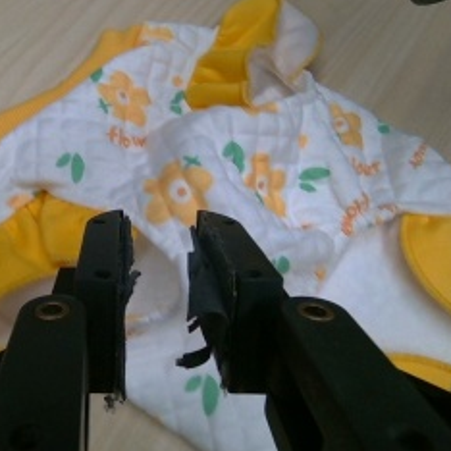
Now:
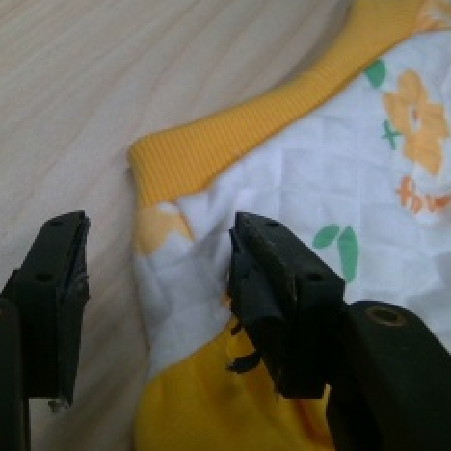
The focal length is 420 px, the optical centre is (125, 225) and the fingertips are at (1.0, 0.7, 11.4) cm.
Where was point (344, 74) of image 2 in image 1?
[80, 79]
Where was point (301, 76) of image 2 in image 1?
[60, 81]
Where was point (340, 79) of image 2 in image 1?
[77, 82]
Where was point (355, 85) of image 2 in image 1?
[83, 83]
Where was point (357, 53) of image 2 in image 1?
[92, 64]
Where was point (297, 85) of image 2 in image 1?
[55, 89]
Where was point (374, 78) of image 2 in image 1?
[95, 77]
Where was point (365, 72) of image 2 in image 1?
[90, 75]
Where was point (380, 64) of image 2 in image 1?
[100, 70]
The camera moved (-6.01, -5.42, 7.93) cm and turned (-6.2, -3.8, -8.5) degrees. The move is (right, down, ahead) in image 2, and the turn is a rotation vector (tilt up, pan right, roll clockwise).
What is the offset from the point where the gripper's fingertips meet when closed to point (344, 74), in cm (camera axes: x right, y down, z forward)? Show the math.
Same point in image 1: (80, 79)
Lens distortion: small
Corrected for the turn = (80, 79) rotated by (6.2, 3.8, 8.5) degrees = (133, 23)
Parallax in x = 133 - 344 = -211 px
Pixels from centre = 133 - 125 = 8 px
Depth = (focal length * move right - pixels from centre * move ahead) / parallax = (420 * (-6.01) - 8 * 7.93) / (-211) = (-2524.2 - 63.44) / (-211) = -2587.64 / (-211) = 12.3 cm
Right of the camera = (x - centre x) * depth / focal length = (344 - 125) * 12.3 / 420 = 6.4 cm
Down from the camera = (y - centre y) * depth / focal length = (74 - 225) * 12.3 / 420 = -4.4 cm
Offset = (right, down, depth) - fingertips = (6.4, -4.4, 12.3) - (1.0, 0.7, 11.4) = (5.4, -5.1, 0.9) cm
Between the fingers? no
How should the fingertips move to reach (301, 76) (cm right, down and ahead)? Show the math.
Same point in image 1: (60, 81)
Lens distortion: small
Corrected for the turn = (60, 81) rotated by (6.2, 3.8, 8.5) degrees = (112, 23)
Parallax in x = 112 - 301 = -189 px
Pixels from centre = 112 - 125 = -13 px
Depth = (focal length * move right - pixels from centre * move ahead) / parallax = (420 * (-6.01) - (-13) * 7.93) / (-189) = (-2524.2 - (-103.09)) / (-189) = -2421.11 / (-189) = 12.8 cm
Right of the camera = (x - centre x) * depth / focal length = (301 - 125) * 12.8 / 420 = 5.4 cm
Down from the camera = (y - centre y) * depth / focal length = (76 - 225) * 12.8 / 420 = -4.5 cm
Offset = (right, down, depth) - fingertips = (5.4, -4.5, 12.8) - (1.0, 0.7, 11.4) = (4.4, -5.2, 1.4) cm
Between the fingers? no
